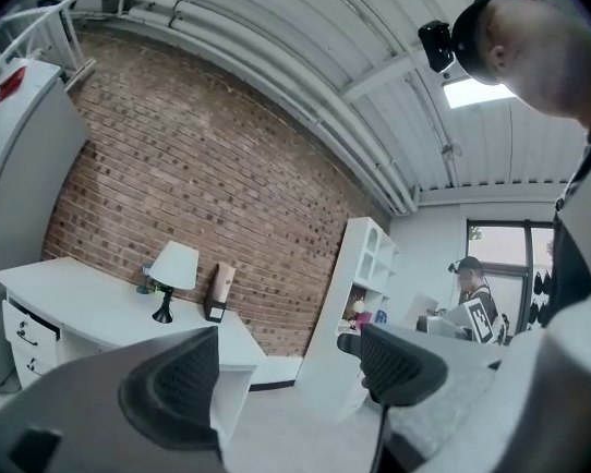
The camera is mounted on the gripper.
Point (317, 120) and point (278, 210): distance? Give it in m. Tell me briefly. distance from point (317, 120) to point (278, 210) is roughly 0.92 m
For this image, determine the depth of point (205, 136). Give it in m. Tell me briefly. Seen from the camera, point (205, 136) lies at a depth of 0.96 m.
When you look at this picture and think about how far things are from the camera, which would you say is nearer, point (341, 395) or point (317, 120)? Tell me briefly. Looking at point (341, 395) and point (317, 120), the camera sits closer to point (341, 395).
Quick one: depth of point (278, 210)? Give it in m. Tell me briefly. The z-distance from the camera to point (278, 210) is 1.30 m.
Checking: how far is point (374, 253) from my camera right now? Give it in m. Tell me briefly. Measured from the camera, point (374, 253) is 1.55 m away.
